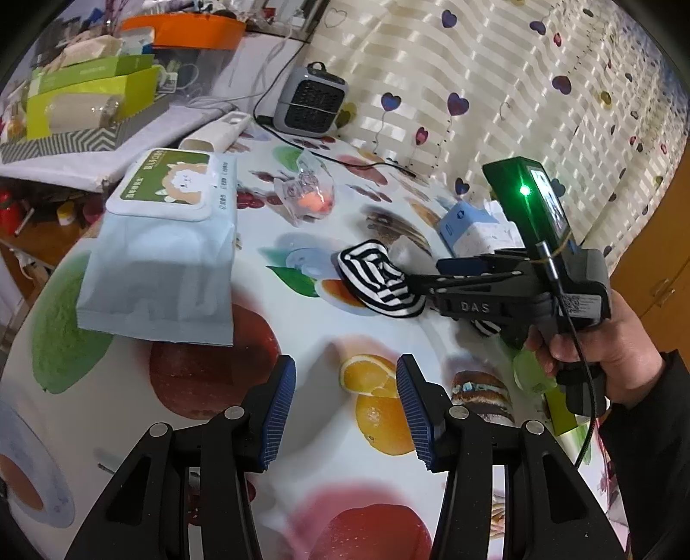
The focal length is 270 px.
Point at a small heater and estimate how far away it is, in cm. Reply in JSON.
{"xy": [312, 96], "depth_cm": 36.5}
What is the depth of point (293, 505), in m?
0.104
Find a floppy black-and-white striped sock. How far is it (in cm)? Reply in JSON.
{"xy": [370, 275], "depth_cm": 22.3}
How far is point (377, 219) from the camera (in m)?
0.321
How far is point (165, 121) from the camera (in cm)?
31.4
